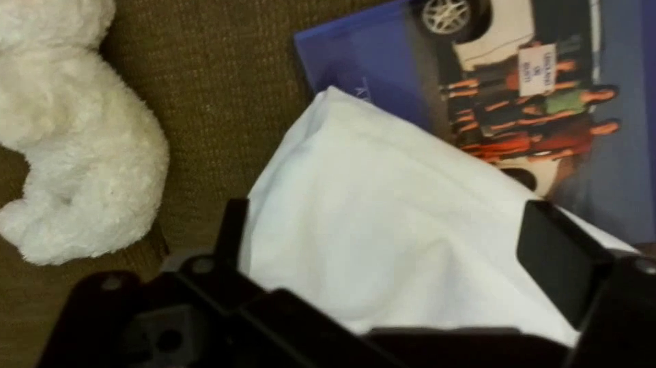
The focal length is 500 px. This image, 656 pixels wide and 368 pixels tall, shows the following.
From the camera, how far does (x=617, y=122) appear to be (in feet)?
0.80

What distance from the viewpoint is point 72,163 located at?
0.852 feet

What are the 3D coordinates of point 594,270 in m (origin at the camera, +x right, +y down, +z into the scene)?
(0.065, 0.021, 0.130)

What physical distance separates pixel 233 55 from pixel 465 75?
0.390 ft

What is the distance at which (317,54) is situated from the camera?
0.811ft

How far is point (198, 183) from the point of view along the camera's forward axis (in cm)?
31.4

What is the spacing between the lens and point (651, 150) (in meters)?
0.25

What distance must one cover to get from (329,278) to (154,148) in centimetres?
12.4

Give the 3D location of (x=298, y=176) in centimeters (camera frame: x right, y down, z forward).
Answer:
(-1.4, -0.3, 23.2)

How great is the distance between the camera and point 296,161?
0.756 ft

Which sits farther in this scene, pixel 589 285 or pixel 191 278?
pixel 589 285

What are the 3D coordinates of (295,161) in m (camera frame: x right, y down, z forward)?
(-0.015, -0.011, 0.230)

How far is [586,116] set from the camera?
9.65 inches

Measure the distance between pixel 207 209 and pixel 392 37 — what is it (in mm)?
163

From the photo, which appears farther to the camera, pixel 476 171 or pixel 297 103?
pixel 297 103

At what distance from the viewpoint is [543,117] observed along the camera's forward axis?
248 mm

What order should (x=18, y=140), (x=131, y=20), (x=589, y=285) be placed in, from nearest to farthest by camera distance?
(x=589, y=285), (x=18, y=140), (x=131, y=20)

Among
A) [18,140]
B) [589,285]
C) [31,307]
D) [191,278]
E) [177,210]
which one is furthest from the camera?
[31,307]

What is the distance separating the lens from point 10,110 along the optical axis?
0.726ft

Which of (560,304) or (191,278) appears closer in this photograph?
(191,278)

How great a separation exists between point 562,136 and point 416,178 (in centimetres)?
7.6

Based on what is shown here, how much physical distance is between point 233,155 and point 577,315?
206 mm

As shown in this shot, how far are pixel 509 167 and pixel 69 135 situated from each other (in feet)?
0.74
